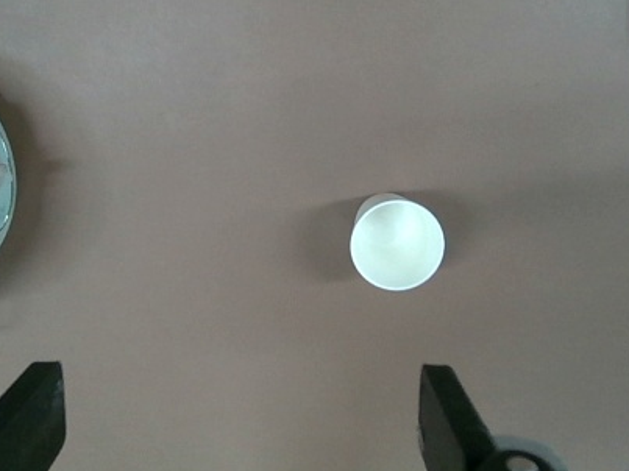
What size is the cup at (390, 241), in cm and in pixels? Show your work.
Real size ~ 7.5 cm
Endpoints: (353, 229), (441, 258)
Size in pixels = sqrt((441 - 353)**2 + (258 - 229)**2) = 93 px
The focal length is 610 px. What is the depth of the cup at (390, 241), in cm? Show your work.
Depth = focal length * real size / size in pixels = 610 * 7.5 / 93 = 49.2 cm
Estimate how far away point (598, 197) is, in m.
0.56
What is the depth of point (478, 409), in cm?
60.6
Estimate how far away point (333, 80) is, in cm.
56.4
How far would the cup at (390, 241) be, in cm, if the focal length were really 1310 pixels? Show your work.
Depth = focal length * real size / size in pixels = 1310 * 7.5 / 93 = 105.6 cm
